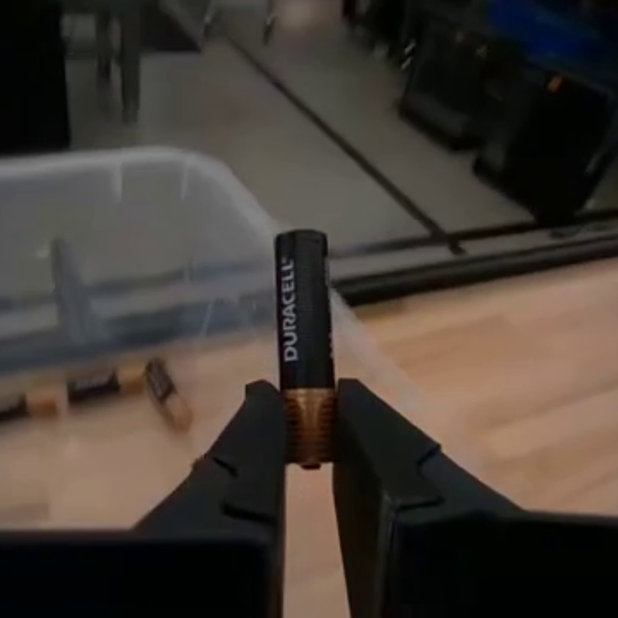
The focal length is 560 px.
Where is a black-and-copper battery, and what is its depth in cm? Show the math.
Position in the image: (302, 337)
Edges: (298, 230), (312, 467)
Size in the image = √((312 − 298)² + (467 − 230)²) = 237 px
True size ≈ 4.3 cm
Distance = focal length × true size / size in the image = 560 × 4.3 / 237 = 10.2 cm
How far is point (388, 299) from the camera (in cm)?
45.9
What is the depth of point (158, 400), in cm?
34.8
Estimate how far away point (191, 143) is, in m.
2.517
